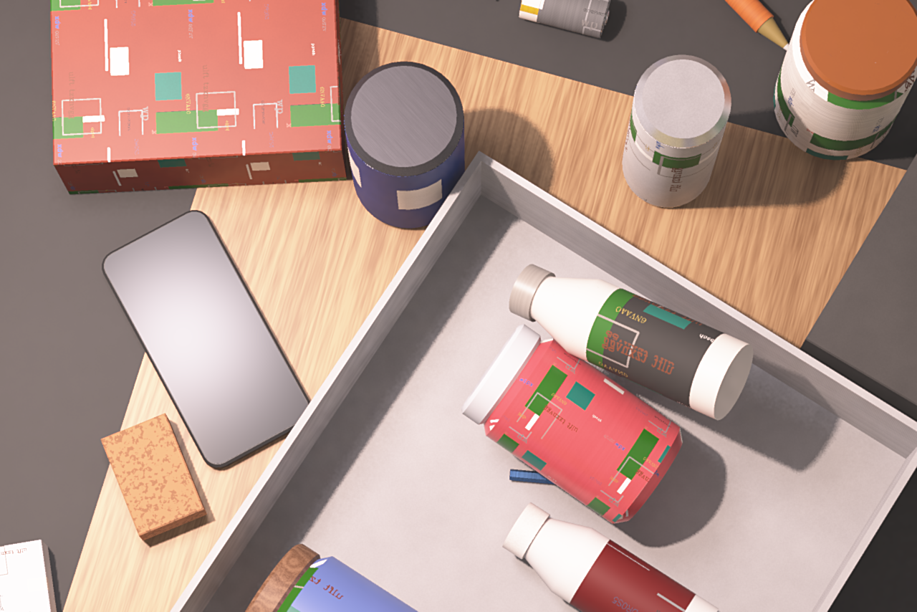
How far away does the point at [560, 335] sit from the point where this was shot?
1.53 metres
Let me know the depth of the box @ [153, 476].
1.58 metres
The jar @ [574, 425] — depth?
1.52 metres
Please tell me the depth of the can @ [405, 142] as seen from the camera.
1.51 metres
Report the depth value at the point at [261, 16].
1.59 metres
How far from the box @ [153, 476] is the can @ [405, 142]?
0.24 metres
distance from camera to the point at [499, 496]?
1.59 metres
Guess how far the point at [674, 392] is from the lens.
1.50 metres
